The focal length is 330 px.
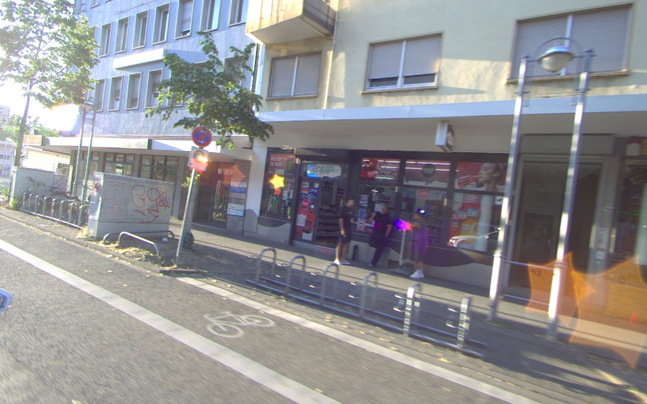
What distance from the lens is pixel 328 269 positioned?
326 inches

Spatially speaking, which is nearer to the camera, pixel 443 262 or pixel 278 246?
pixel 443 262

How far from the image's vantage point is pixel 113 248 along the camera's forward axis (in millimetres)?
7533

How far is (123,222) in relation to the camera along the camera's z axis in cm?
896

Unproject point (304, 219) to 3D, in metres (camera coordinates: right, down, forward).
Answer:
(-0.70, 0.27, 11.21)

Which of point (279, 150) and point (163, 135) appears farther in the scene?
point (163, 135)

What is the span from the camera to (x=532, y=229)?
1278 centimetres

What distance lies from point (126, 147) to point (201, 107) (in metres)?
9.69

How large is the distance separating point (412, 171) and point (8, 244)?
948 cm

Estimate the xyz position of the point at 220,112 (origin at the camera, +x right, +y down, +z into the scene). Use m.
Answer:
(-2.26, -2.05, 7.21)

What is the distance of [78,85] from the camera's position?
43.6 ft

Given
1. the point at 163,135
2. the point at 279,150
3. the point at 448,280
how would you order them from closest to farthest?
1. the point at 448,280
2. the point at 279,150
3. the point at 163,135

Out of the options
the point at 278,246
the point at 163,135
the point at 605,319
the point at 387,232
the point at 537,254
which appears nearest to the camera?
the point at 605,319

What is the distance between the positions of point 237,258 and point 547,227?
11.4m

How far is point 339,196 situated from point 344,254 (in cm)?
849

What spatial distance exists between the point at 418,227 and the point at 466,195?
1.53m

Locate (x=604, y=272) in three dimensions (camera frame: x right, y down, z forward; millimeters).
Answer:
(5960, 1254, 7087)

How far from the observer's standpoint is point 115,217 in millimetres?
8765

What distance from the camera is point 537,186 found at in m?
12.5

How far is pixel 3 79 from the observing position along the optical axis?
11.9 meters

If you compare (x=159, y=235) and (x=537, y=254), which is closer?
(x=159, y=235)

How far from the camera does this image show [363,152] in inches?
399

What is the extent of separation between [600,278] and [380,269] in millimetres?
4807
